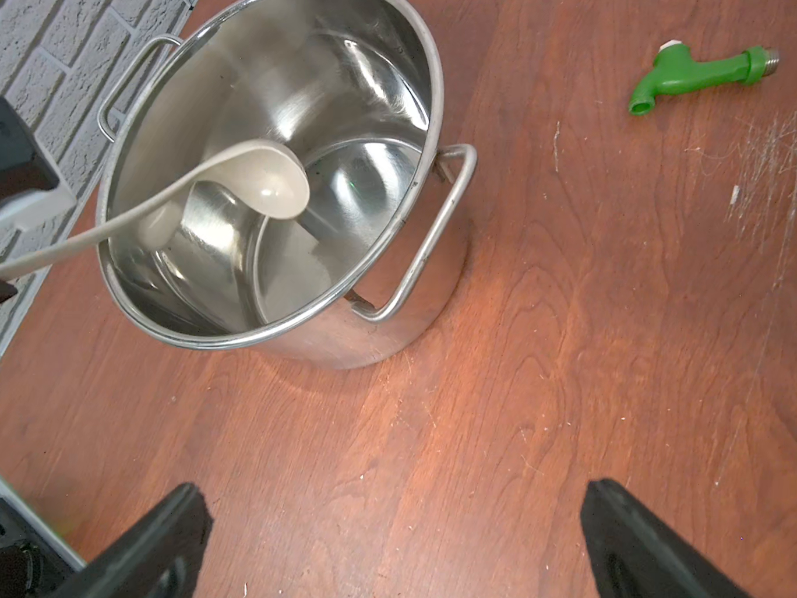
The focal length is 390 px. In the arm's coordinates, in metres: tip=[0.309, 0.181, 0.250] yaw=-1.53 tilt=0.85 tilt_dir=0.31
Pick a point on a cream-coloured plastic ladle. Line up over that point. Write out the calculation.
Cream-coloured plastic ladle: pixel (256, 168)
Going straight down, the gripper lands at: (488, 458)
Error right in the picture ≈ -0.152 m
Error up in the picture ≈ 0.196 m
Picture right, in the arm's axes = (cos(yaw), sin(yaw)) = (cos(-1.53), sin(-1.53)) = (0.041, -0.999)
Picture up, in the arm's axes = (-sin(yaw), cos(yaw)) = (0.999, 0.041)
Move = error right * picture right + error up * picture up = -0.152 * (0.041, -0.999) + 0.196 * (0.999, 0.041) = (0.190, 0.160) m
New position = tip + move = (0.309, 0.181) + (0.190, 0.160) = (0.499, 0.341) m
Length of the move = sqrt(0.190^2 + 0.160^2) = 0.248 m
Lined up already (within 0.02 m)? 0.248 >= 0.02, so no
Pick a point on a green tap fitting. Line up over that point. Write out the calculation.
Green tap fitting: pixel (679, 76)
Going straight down, the gripper lands at: (488, 458)
Error right in the picture ≈ 0.187 m
Error up in the picture ≈ 0.294 m
Picture right, in the arm's axes = (cos(yaw), sin(yaw)) = (cos(-1.53), sin(-1.53)) = (0.041, -0.999)
Picture up, in the arm's axes = (-sin(yaw), cos(yaw)) = (0.999, 0.041)
Move = error right * picture right + error up * picture up = 0.187 * (0.041, -0.999) + 0.294 * (0.999, 0.041) = (0.301, -0.175) m
New position = tip + move = (0.309, 0.181) + (0.301, -0.175) = (0.610, 0.006) m
Length of the move = sqrt(0.301^2 + (-0.175)^2) = 0.348 m
Lined up already (within 0.02 m)? 0.348 >= 0.02, so no
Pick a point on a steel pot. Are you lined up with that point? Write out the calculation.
Steel pot: pixel (310, 68)
Going straight down, the gripper lands at: (488, 458)
Error right in the picture ≈ -0.132 m
Error up in the picture ≈ 0.314 m
Picture right, in the arm's axes = (cos(yaw), sin(yaw)) = (cos(-1.53), sin(-1.53)) = (0.041, -0.999)
Picture up, in the arm's axes = (-sin(yaw), cos(yaw)) = (0.999, 0.041)
Move = error right * picture right + error up * picture up = -0.132 * (0.041, -0.999) + 0.314 * (0.999, 0.041) = (0.308, 0.145) m
New position = tip + move = (0.309, 0.181) + (0.308, 0.145) = (0.617, 0.326) m
Length of the move = sqrt(0.308^2 + 0.145^2) = 0.340 m
Lined up (within 0.02 m)? 0.340 >= 0.02, so no
